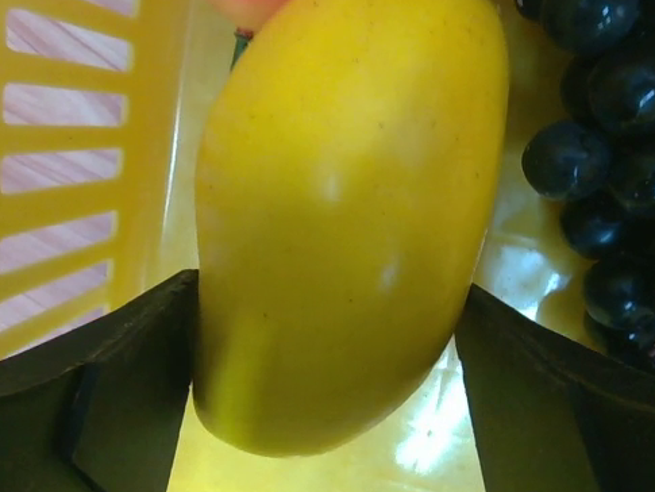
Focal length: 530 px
Query: What's the distance from my viewpoint to point (624,150)?
Result: 0.113m from the camera.
Query: Is point (620,280) nearer to the camera than point (630,460), or the other way round?
Result: It looks like point (630,460) is nearer.
Query: Quick one: point (70,342) nearer the lens than point (153,166)? Return a boolean.
Result: True
Query: Based on this photo, what's the distance between point (624,150) and point (409,307)?
Result: My estimate is 0.058m.
Query: Is the camera more than 0.075m away from point (477,415)? Return a boolean.
Result: True
Query: How far into the scene is point (409,307), counting from the camera?
Result: Depth: 0.108m.
Query: Quick check: how far is point (153,166) from point (70,342)?
Result: Approximately 0.073m.
Query: If you measured straight from point (630,460) to point (620,280) with a ruler, what would you get?
Result: Somewhere around 0.072m.
